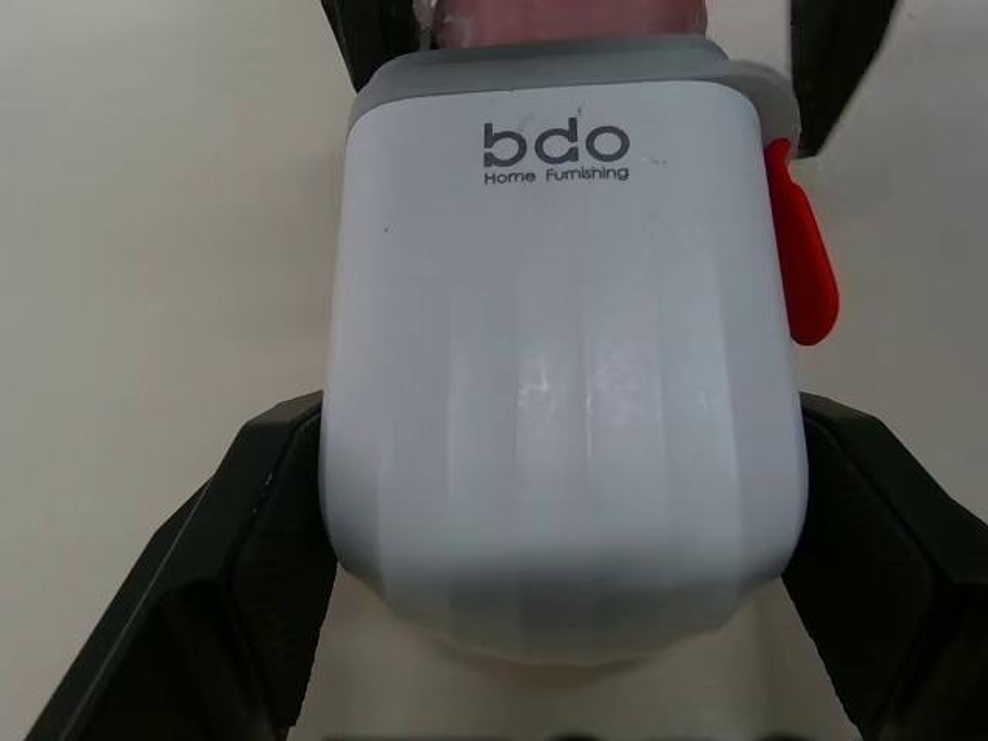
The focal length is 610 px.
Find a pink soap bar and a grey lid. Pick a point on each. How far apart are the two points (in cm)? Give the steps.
Pink soap bar: pixel (471, 23), depth ≈ 9.4 cm
Grey lid: pixel (653, 57), depth ≈ 7.9 cm
Difference across the image ≈ 2.8 cm
Depth difference = 9.4 − 7.9 = 1.5 cm
Distance = √(difference across the image² + depth difference²) = √(2.8² + 1.5²) = 3.2 cm
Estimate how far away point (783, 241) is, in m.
0.089
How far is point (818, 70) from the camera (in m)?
0.095
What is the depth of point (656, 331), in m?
0.070
